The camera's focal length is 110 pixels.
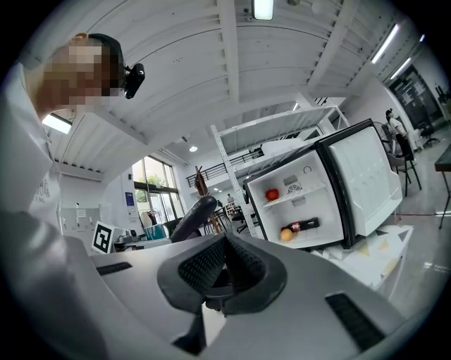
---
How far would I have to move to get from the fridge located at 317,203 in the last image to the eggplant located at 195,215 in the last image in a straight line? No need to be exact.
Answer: 68 centimetres
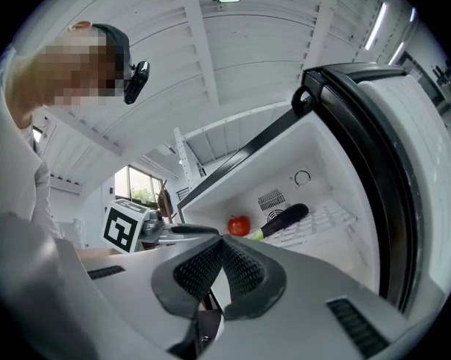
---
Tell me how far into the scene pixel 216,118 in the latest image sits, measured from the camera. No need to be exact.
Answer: 174 centimetres
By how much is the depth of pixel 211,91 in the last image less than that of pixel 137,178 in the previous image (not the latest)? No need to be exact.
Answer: 217 centimetres
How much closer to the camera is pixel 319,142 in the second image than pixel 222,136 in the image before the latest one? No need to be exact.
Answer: 95 centimetres
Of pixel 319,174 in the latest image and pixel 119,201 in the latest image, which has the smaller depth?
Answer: pixel 119,201 in the latest image
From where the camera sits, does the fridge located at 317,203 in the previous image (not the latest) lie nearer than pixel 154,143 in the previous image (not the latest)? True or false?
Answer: true
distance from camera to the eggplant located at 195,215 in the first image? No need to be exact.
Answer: 20 centimetres
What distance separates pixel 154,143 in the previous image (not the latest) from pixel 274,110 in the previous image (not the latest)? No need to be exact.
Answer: 506 centimetres
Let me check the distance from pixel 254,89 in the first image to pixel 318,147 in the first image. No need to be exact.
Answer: 200 centimetres
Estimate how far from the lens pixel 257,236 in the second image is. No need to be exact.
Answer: 24 centimetres
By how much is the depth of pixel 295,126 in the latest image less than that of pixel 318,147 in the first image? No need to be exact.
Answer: 20 centimetres
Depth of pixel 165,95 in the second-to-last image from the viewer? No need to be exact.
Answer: 119 centimetres
